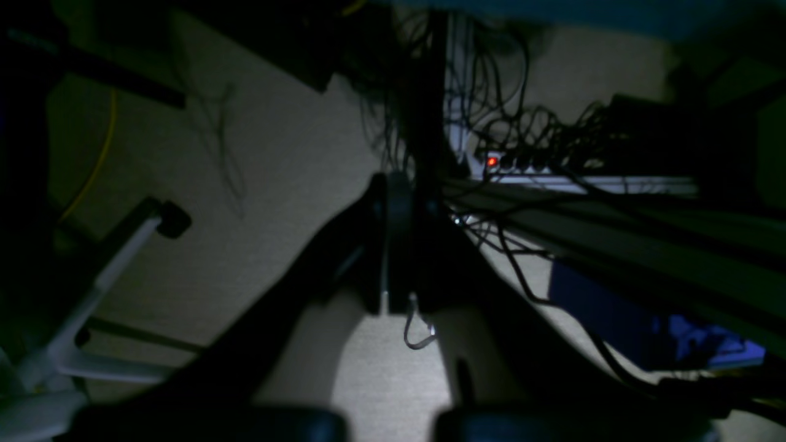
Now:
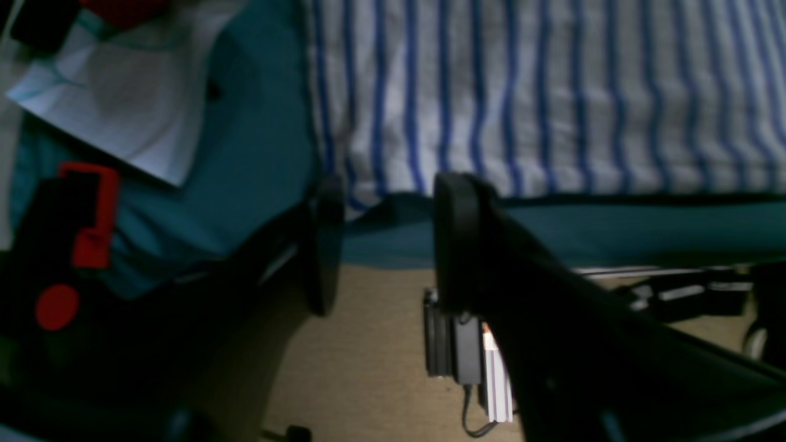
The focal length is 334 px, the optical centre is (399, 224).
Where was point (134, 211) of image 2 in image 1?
out of view
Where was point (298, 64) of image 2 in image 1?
out of view
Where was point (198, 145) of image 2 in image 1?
out of view
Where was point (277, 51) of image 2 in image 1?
out of view
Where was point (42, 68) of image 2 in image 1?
out of view
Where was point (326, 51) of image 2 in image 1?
out of view
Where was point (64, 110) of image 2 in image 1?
out of view
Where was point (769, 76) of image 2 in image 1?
out of view
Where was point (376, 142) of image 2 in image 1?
out of view
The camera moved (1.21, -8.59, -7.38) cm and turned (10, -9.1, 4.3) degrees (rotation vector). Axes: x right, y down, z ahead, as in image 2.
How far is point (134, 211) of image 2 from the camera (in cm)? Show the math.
Same point in image 1: out of view, so can't triangulate
Depth by eye ≈ 18.5 cm
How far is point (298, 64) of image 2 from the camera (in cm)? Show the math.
Same point in image 1: out of view, so can't triangulate
Depth by eye ≈ 18.2 cm
